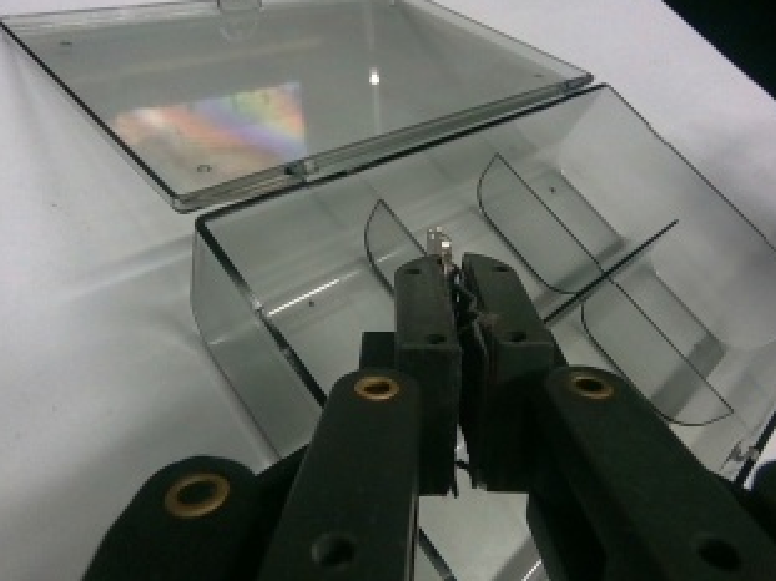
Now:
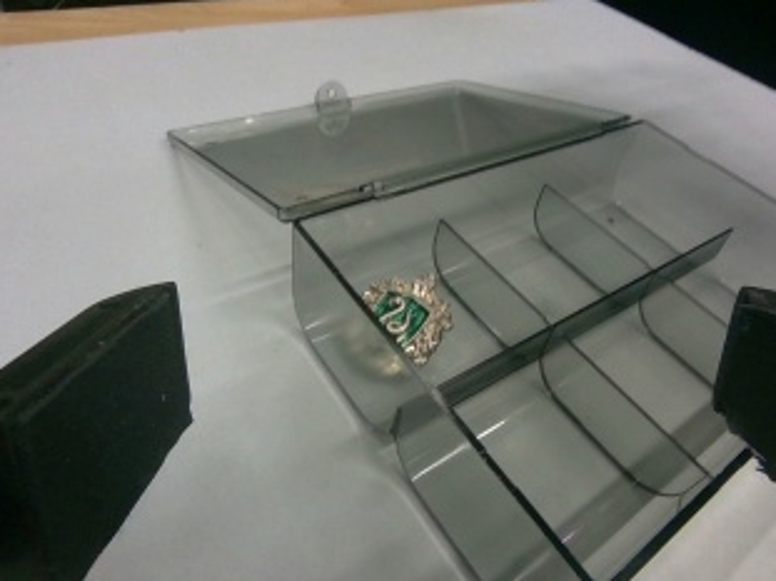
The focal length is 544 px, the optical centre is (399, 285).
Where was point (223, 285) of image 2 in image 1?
[91, 269]
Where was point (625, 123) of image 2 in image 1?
[588, 86]
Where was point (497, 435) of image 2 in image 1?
hidden
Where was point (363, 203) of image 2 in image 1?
[290, 191]
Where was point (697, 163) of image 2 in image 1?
[655, 143]
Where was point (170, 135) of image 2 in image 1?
[1, 25]
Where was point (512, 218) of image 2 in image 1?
[454, 183]
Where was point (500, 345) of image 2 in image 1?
hidden
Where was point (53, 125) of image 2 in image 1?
out of view
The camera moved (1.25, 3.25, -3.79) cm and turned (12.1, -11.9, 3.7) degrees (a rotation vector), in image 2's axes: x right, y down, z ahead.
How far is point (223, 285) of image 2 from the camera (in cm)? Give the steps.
In image 1: (91, 269)
Lens distortion: small
With the camera's turn undone = (91, 269) rotated by (-12.1, 11.9, -3.7) degrees = (225, 397)
Parallax in y = 397 - 285 = 112 px
Pixels from centre = 397 - 285 = 112 px
Depth = (focal length * move down - pixels from centre * move ahead) / parallax = (544 * 3.25 - 112 * (-3.79)) / 112 = (1768 - (-424.48)) / 112 = 2192.48 / 112 = 19.6 cm
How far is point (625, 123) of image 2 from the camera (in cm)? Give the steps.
In image 1: (588, 86)
Lens distortion: small
With the camera's turn undone = (588, 86) rotated by (-12.1, 11.9, -3.7) degrees = (700, 181)
Parallax in x = 700 - 625 = 75 px
Pixels from centre = 700 - 399 = 301 px
Depth = (focal length * move right - pixels from centre * move ahead) / parallax = (544 * 1.25 - 301 * (-3.79)) / 75 = (680 - (-1140.79)) / 75 = 1820.79 / 75 = 24.3 cm
